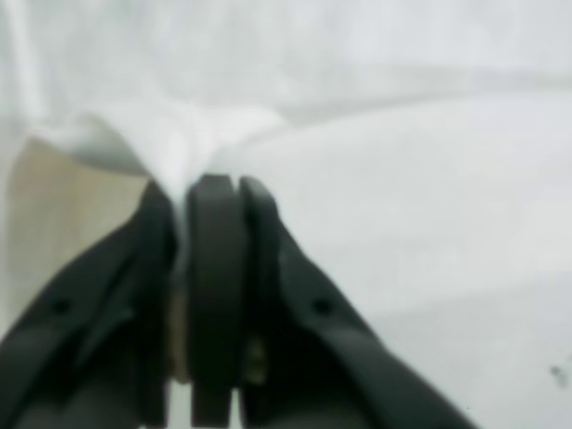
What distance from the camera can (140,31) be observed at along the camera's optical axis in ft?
0.527

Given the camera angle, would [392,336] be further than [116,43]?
Yes

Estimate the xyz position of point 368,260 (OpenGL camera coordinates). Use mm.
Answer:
(26, -15, -195)

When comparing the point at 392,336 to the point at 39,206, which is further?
the point at 392,336

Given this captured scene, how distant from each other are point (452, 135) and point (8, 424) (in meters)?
0.171

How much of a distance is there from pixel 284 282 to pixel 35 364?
1.55 inches

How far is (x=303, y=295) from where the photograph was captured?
9.1 cm

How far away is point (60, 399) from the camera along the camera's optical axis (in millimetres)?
71

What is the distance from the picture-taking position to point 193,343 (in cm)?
9.5

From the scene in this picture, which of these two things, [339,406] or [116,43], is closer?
[339,406]

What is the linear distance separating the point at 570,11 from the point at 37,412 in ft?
0.766

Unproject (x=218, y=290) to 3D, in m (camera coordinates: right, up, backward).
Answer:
(-0.011, -0.012, -0.094)

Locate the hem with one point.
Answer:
[168,141]

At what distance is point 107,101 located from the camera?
156 mm

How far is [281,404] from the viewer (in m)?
0.093

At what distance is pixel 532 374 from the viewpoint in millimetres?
254

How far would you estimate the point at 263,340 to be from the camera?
0.314 ft

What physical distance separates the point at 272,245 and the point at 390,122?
106 millimetres
